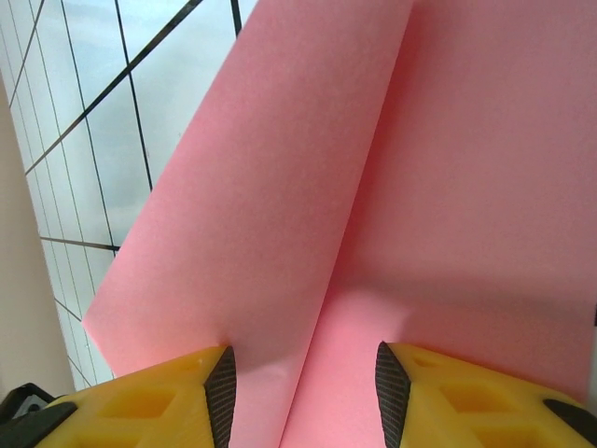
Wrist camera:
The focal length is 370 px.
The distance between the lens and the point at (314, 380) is 12.5 centimetres.
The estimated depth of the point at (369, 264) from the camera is 9.8 centimetres.
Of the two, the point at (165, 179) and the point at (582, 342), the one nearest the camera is the point at (582, 342).
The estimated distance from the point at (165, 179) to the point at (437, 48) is 6.9 centimetres.
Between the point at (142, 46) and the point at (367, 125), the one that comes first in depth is the point at (367, 125).
